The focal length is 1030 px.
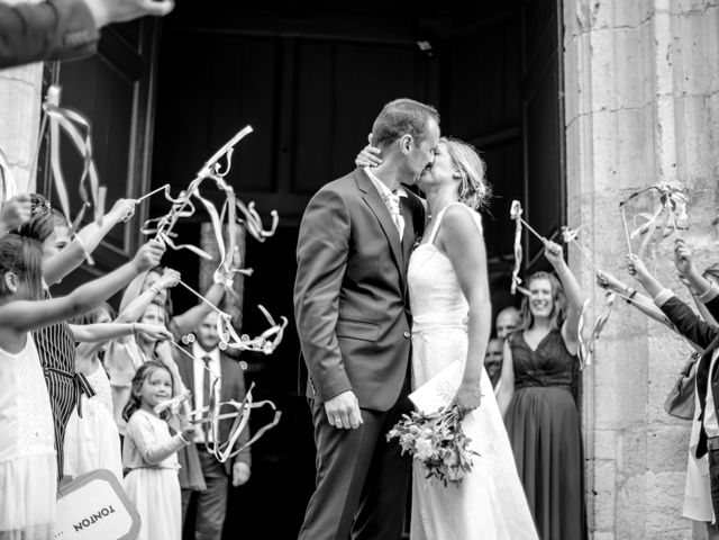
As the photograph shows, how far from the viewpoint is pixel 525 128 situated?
827 cm

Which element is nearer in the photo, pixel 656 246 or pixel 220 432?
pixel 656 246

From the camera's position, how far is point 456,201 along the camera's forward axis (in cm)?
416

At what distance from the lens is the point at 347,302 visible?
12.7 feet

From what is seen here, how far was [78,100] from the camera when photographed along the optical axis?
703cm

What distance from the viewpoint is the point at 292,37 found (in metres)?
9.89

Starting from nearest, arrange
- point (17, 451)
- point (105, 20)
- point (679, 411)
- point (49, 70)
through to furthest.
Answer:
1. point (105, 20)
2. point (17, 451)
3. point (679, 411)
4. point (49, 70)

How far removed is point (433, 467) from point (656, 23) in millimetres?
3175

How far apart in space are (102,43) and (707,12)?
13.8 feet

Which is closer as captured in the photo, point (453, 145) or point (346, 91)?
point (453, 145)

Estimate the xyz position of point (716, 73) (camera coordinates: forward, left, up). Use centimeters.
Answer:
(566, -196, 108)

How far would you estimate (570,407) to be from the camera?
6.04 meters

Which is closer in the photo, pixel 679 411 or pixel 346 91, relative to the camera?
pixel 679 411

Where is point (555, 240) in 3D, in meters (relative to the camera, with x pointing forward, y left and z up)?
(6.75, -1.28, 0.20)

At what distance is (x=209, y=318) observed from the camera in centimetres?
723

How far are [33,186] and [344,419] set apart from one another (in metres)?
2.70

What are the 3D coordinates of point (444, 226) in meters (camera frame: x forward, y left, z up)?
(4.05, -0.33, 0.17)

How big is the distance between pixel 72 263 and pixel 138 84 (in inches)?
185

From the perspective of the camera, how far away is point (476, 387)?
12.6 feet

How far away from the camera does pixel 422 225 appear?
442 centimetres

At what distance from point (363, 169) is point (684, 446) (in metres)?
2.49

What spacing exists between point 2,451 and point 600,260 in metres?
3.52

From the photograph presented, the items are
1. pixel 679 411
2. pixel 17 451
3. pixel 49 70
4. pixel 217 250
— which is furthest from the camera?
pixel 217 250
